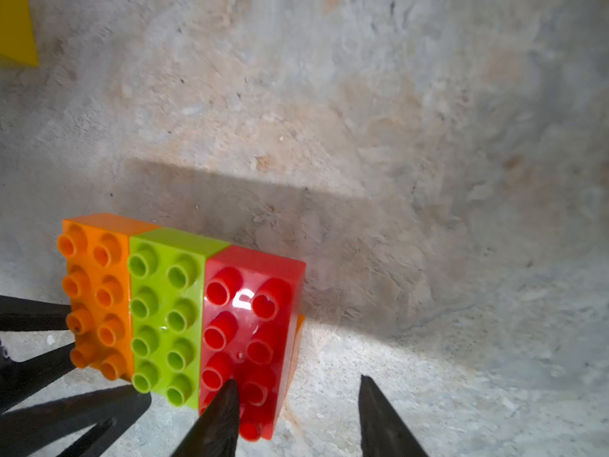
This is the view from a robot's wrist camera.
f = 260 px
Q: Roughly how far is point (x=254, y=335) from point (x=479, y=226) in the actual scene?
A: 3.7 in
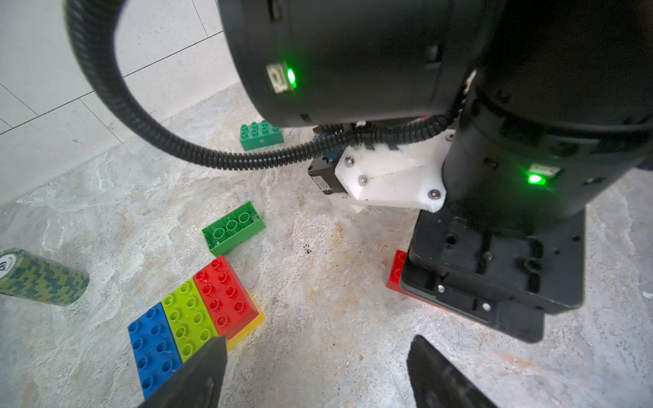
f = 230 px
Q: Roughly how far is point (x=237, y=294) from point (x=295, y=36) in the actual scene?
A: 7.3 in
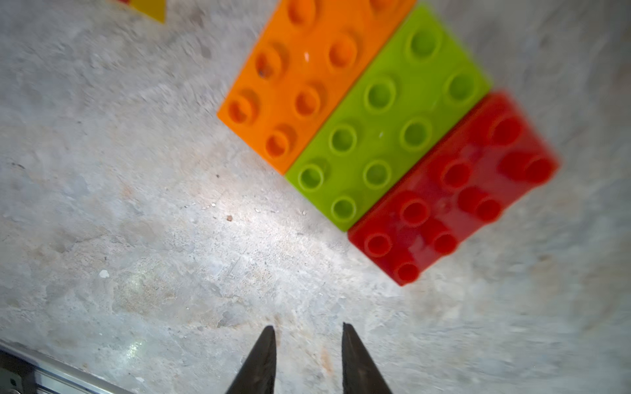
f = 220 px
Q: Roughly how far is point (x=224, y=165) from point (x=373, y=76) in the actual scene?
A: 3.6 in
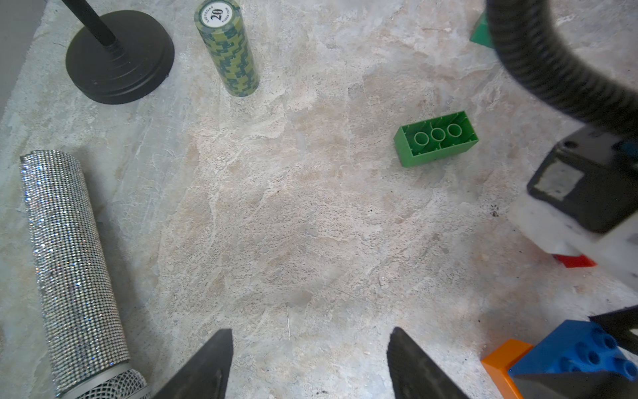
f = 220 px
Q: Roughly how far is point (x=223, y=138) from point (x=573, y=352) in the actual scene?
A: 11.9 in
